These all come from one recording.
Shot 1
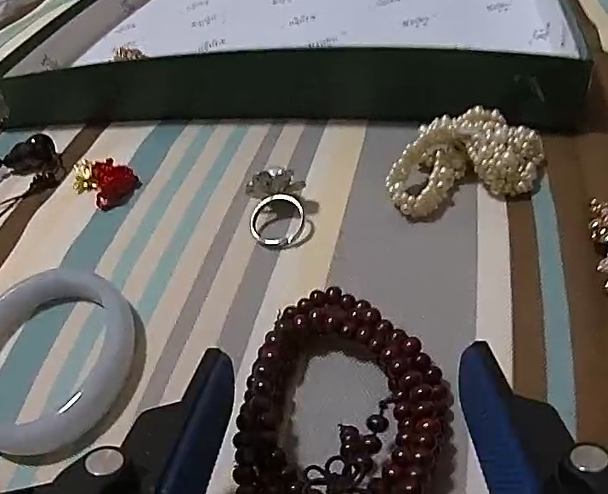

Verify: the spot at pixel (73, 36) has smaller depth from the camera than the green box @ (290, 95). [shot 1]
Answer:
No
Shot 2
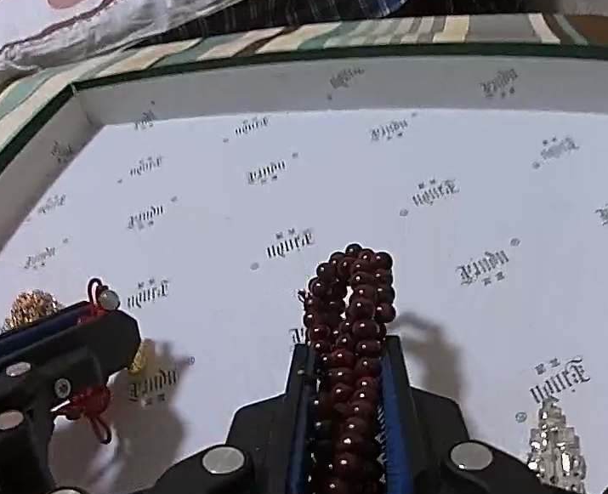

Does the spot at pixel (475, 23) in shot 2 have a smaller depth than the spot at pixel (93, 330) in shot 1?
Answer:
No
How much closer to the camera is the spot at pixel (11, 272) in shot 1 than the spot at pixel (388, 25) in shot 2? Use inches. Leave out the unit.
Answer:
6.9
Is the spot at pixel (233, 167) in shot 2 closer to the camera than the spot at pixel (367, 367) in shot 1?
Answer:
No
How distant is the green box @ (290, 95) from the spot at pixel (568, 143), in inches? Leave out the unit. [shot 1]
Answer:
4.7
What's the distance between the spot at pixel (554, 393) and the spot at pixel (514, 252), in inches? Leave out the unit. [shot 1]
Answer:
2.0
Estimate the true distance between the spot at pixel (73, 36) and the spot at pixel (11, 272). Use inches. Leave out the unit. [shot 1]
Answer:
9.1
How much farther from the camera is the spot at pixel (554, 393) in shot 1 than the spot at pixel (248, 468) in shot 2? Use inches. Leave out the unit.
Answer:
1.8
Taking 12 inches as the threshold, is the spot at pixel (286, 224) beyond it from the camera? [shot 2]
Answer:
No
